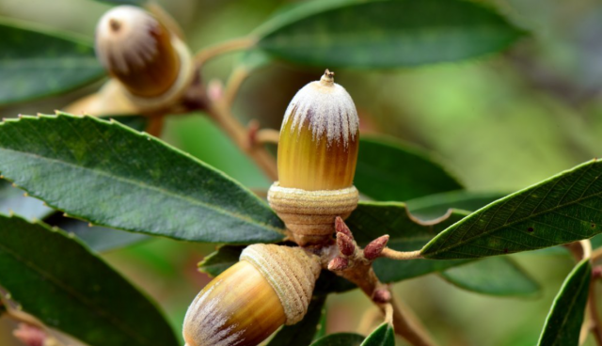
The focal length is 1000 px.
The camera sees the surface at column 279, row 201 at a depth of fourteen centimetres.
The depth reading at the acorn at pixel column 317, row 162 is fourteen centimetres.
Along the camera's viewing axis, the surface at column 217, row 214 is fifteen centimetres out.
